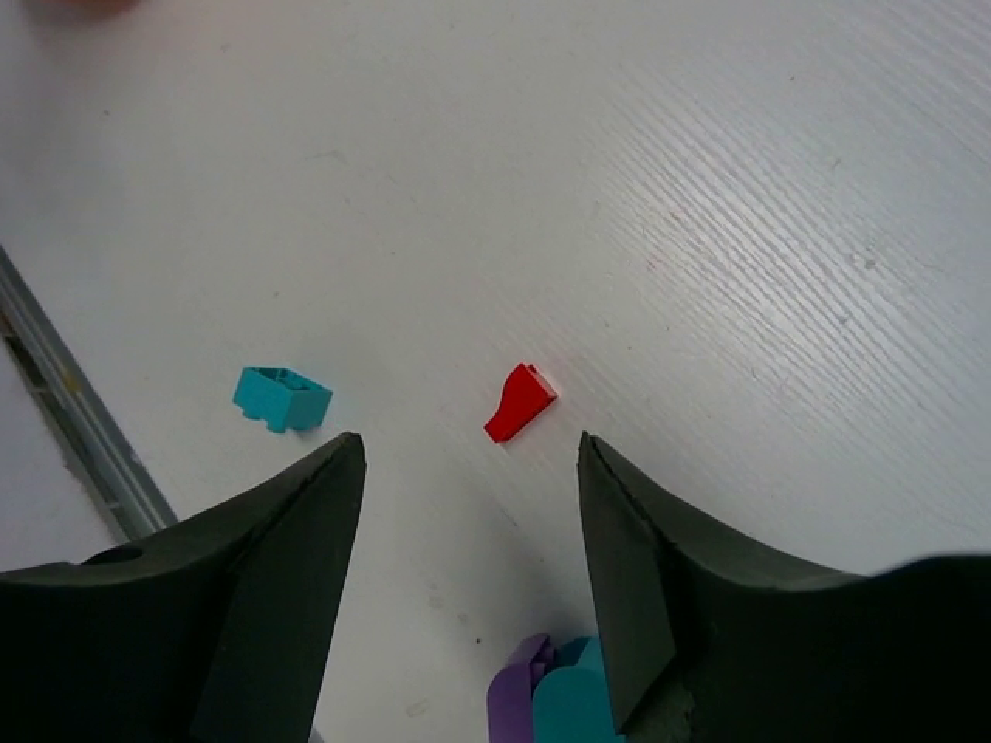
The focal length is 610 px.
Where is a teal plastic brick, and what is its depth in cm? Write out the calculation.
Position in the image: (281, 398)
Edge pixels: (240, 380), (321, 420)
Apparent span = sqrt((321 - 240)^2 + (420 - 380)^2) = 90 px
Actual span ≈ 4.3 cm
Depth = focal length * actual span / apparent span = 610 * 4.3 / 90 = 29.1 cm
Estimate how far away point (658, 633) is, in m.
0.077
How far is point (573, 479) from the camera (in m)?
0.265
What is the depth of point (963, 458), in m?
0.217
